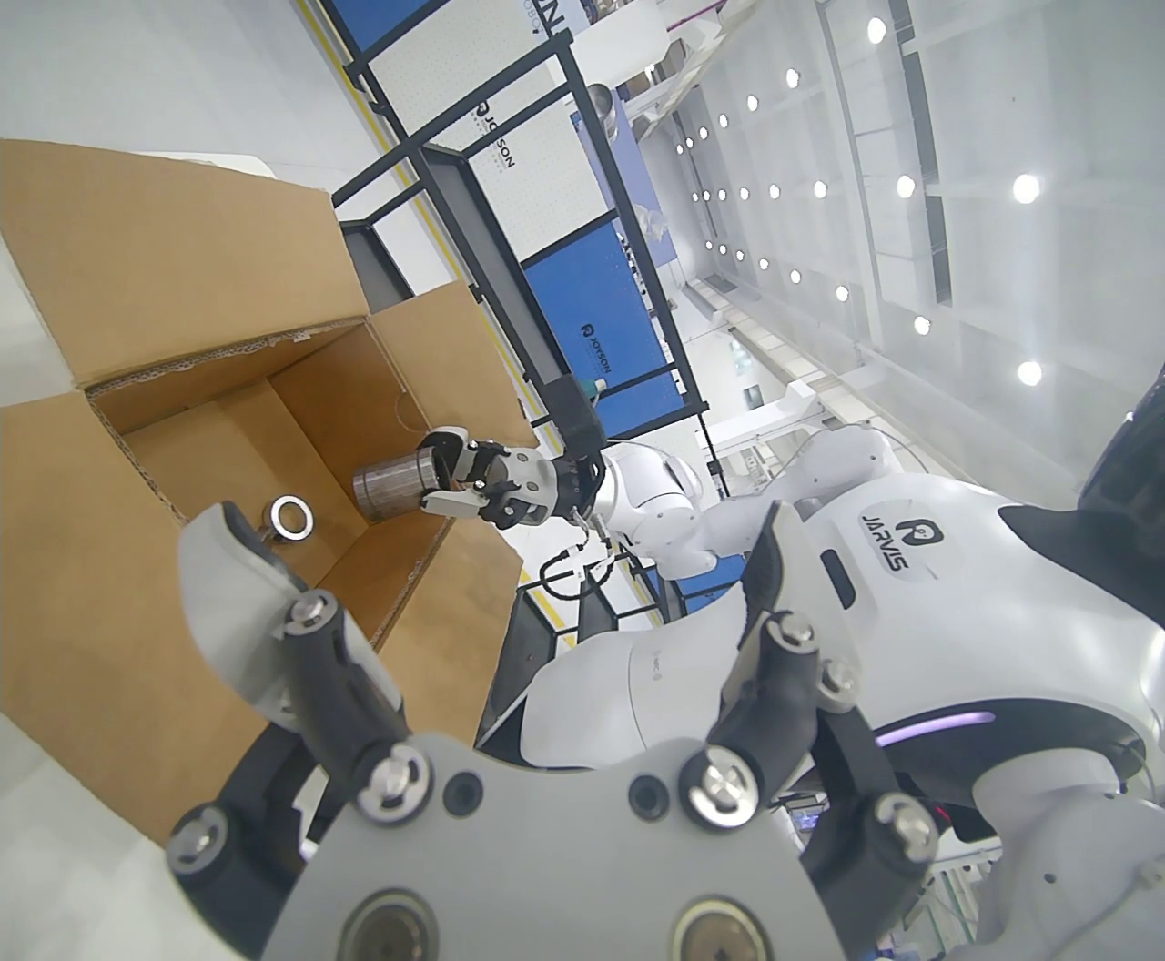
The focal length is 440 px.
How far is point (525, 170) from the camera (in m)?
2.596
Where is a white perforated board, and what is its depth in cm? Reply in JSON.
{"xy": [540, 185], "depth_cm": 263.8}
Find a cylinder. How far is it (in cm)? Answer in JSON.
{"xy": [390, 489], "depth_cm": 36.2}
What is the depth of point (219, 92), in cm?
139.7
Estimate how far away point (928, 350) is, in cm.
456.2
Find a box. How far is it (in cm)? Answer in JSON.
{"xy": [200, 301], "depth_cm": 26.5}
